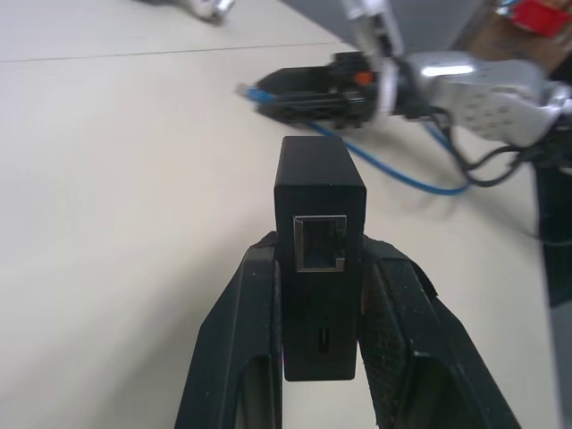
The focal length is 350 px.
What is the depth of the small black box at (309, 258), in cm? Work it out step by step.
Physical span ~ 1.8 cm
Edge pixels: (277, 258), (360, 258)
Span in pixels = 360 - 277 = 83 px
Distance = focal length * physical span / span in pixels = 350 * 1.8 / 83 = 7.6 cm
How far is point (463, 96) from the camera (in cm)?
29.5
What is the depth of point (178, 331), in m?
0.140
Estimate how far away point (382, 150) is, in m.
0.347
